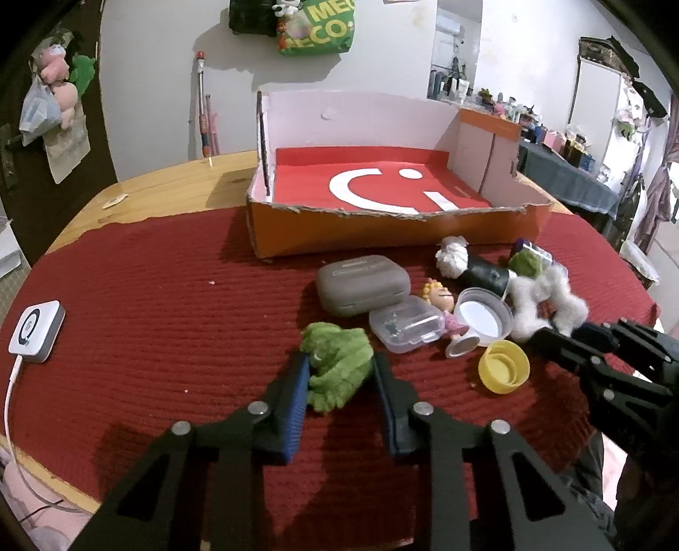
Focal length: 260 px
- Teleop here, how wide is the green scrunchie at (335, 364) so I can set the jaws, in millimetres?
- 27 millimetres.
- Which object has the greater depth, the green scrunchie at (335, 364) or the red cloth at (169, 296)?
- The red cloth.
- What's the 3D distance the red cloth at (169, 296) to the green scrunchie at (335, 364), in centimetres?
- 13.0 centimetres.
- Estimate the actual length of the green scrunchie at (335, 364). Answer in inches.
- 1.5 inches.
